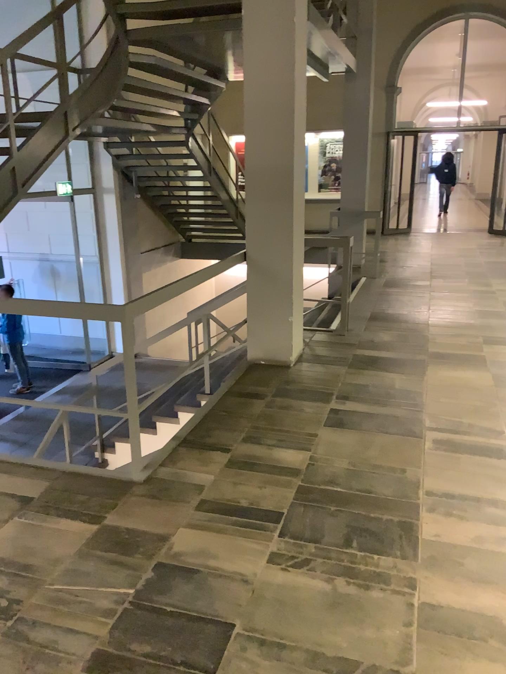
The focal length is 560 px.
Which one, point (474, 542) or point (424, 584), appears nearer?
point (424, 584)

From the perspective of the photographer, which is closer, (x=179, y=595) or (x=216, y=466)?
(x=179, y=595)

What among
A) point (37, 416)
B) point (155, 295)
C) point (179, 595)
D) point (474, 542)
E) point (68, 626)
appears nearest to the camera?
point (68, 626)

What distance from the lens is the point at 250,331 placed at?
4.39m

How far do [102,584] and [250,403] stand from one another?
1.76 m

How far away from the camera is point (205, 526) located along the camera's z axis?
2.44 meters

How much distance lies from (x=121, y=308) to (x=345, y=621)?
5.48 feet

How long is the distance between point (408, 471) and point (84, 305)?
6.01 feet

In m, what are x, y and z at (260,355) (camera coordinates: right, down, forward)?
(0.07, 0.20, 4.42)

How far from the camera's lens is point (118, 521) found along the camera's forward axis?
2484mm

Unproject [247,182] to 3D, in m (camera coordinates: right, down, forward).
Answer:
(-0.03, -1.07, 4.06)

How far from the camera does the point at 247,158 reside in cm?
402

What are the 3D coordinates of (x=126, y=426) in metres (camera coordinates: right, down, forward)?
(-0.67, 0.52, 3.00)

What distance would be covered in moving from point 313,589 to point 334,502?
0.59m

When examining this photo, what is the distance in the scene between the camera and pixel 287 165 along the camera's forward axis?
410 cm

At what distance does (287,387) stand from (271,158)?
1.65 meters

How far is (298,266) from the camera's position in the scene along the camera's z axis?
4.34m

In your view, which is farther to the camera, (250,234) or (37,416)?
(250,234)

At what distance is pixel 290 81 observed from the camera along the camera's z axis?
3959mm

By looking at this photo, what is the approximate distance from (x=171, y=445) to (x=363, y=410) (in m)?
1.27

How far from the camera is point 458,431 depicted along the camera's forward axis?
10.7 feet

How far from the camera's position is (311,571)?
2152mm

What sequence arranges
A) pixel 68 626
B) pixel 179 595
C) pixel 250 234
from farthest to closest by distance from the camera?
pixel 250 234 → pixel 179 595 → pixel 68 626
